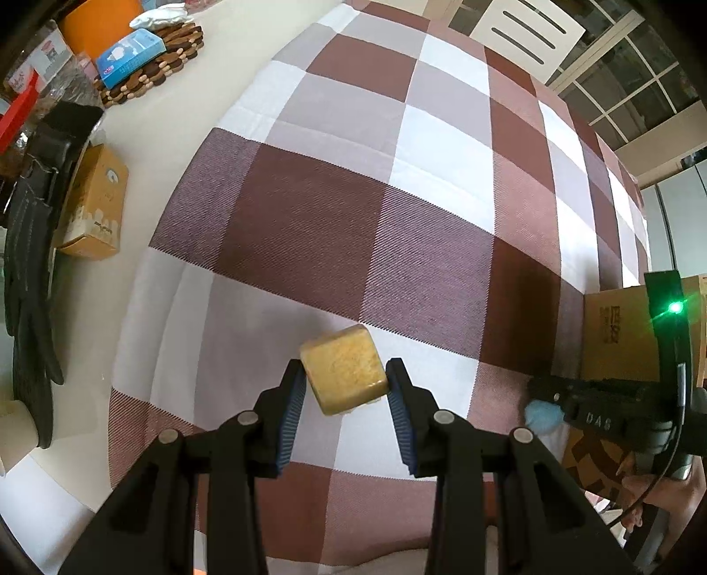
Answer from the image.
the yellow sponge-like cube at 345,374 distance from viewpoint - 109 millimetres.
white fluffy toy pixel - White fluffy toy not found.
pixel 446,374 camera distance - 195 millimetres.
